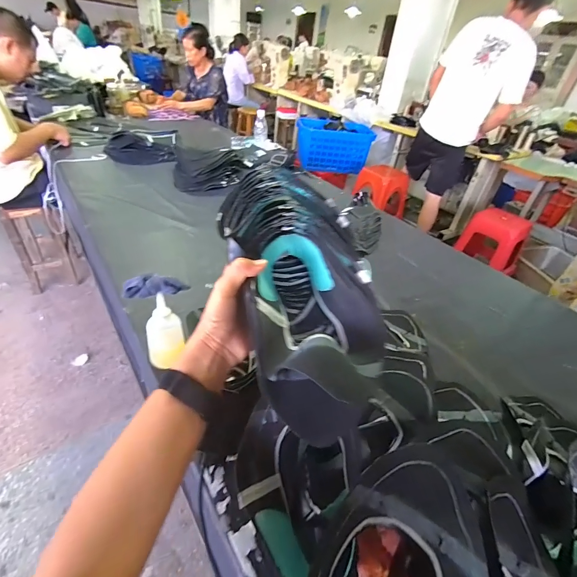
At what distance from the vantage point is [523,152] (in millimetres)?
2155

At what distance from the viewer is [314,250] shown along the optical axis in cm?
40.6

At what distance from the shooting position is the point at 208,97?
2314 millimetres

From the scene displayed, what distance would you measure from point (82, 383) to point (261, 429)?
3.952ft

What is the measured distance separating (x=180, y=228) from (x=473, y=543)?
982mm

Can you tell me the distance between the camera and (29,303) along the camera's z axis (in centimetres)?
159.8

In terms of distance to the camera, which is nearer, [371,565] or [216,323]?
[216,323]

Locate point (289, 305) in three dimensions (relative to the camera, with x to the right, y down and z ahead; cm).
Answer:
(0.2, 2.2, 41.8)

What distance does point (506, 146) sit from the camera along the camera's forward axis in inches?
91.18

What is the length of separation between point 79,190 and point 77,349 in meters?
0.707

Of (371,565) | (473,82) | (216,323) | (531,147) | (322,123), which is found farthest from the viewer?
(322,123)

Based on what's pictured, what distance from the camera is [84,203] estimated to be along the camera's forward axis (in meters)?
1.083

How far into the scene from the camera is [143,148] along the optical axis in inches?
57.02

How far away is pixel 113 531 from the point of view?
0.793 ft

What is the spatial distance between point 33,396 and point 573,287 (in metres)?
2.541

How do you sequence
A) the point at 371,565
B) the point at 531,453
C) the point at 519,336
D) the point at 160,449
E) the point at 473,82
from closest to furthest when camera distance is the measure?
the point at 160,449
the point at 371,565
the point at 531,453
the point at 519,336
the point at 473,82

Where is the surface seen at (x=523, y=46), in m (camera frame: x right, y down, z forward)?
(1.111, -1.144, 1.520)

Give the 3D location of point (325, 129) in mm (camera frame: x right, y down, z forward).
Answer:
(299, -1270, 2561)

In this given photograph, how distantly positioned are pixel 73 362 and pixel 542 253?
2.747 metres

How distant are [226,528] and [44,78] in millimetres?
2459

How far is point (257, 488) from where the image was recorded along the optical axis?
1.276ft

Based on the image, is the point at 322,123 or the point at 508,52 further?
the point at 322,123

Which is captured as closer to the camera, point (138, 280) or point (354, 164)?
point (138, 280)
